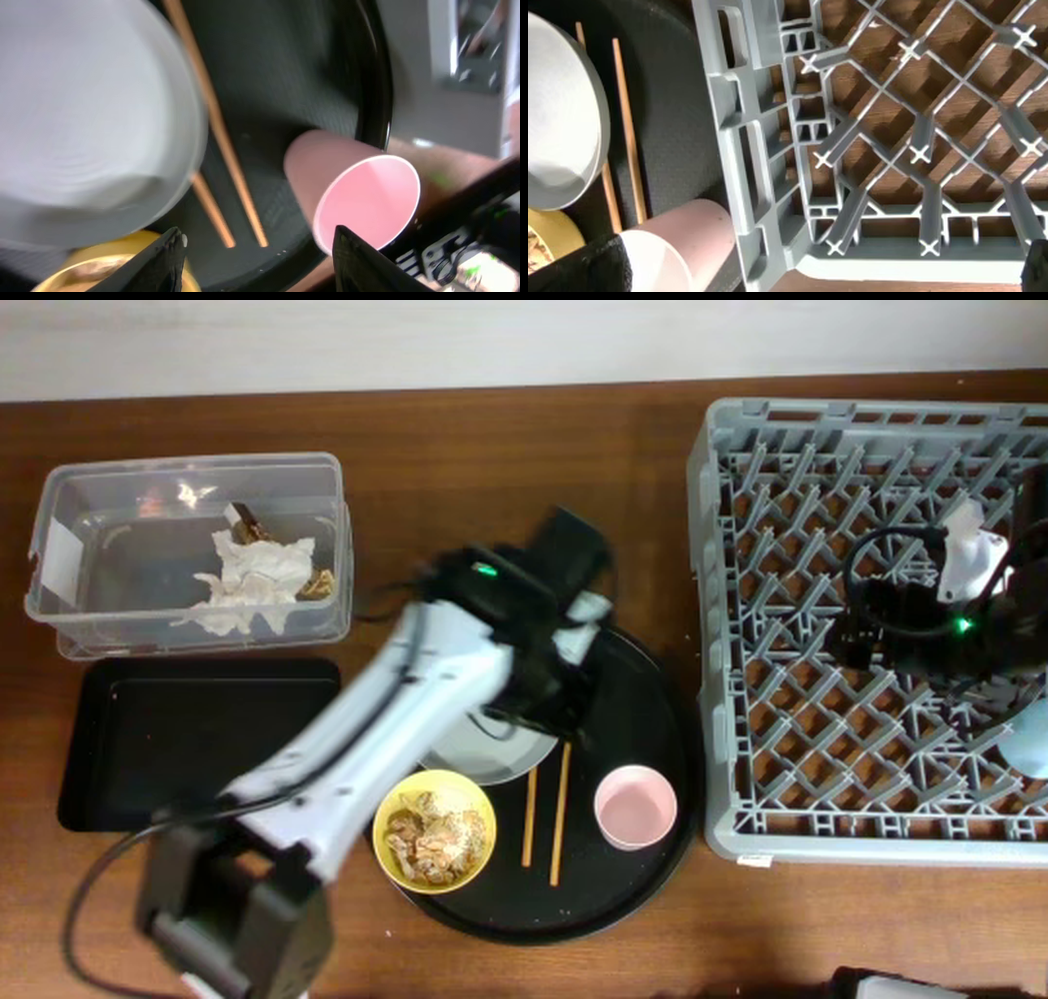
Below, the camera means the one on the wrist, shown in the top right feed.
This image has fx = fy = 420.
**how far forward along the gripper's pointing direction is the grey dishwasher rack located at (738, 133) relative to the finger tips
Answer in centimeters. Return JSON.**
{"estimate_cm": 14.4}

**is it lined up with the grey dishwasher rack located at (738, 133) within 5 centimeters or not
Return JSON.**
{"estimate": false}

